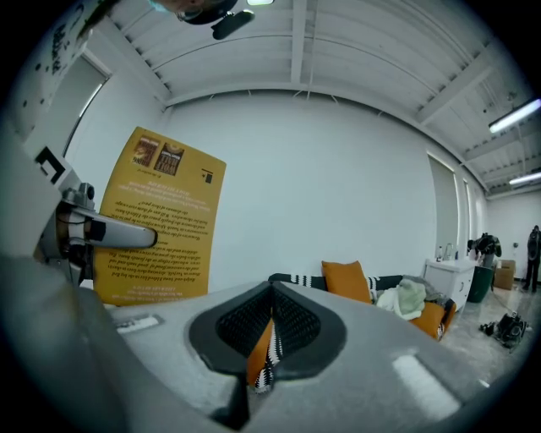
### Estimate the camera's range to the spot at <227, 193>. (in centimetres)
115.6 centimetres.

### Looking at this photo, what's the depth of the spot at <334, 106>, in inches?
45.9 inches.

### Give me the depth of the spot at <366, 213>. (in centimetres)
105.8 centimetres.

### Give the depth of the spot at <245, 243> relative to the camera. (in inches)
43.7 inches.

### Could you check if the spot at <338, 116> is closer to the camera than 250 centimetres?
Yep.

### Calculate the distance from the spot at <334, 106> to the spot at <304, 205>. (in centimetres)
132.2 centimetres.

